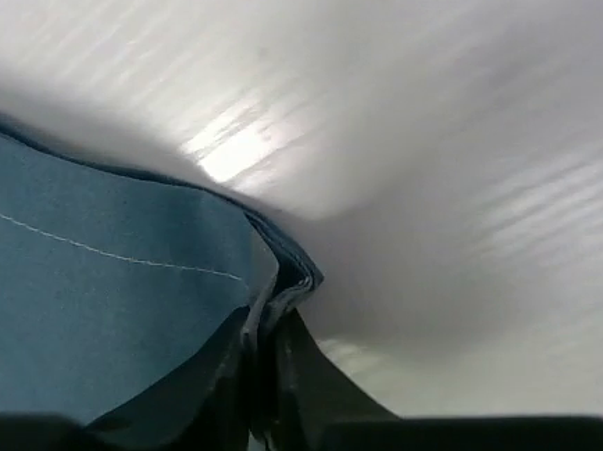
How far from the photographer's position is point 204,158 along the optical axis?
0.139 m

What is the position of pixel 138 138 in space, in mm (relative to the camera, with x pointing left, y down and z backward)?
(42, -22, -141)

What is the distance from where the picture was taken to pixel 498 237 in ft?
0.424

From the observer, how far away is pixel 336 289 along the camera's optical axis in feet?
0.464

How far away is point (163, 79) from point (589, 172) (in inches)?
3.95

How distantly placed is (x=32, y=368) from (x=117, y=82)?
9.9cm

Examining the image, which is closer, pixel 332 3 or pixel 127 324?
pixel 332 3

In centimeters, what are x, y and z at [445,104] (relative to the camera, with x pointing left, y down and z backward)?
(-3.2, -2.7, -12.3)

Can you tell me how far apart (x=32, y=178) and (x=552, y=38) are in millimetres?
129

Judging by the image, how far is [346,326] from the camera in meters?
0.144

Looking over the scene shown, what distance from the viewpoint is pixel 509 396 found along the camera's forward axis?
5.59 inches

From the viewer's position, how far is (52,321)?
0.163m

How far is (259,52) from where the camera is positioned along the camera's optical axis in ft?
0.419

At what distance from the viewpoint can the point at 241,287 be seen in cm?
14.3

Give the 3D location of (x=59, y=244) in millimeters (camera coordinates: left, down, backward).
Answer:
(68, 5, -151)

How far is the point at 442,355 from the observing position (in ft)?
0.465

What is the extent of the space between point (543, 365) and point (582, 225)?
0.037 m

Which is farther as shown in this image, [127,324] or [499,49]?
[127,324]

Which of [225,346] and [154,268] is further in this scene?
[154,268]

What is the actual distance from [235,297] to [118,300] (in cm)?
3.7
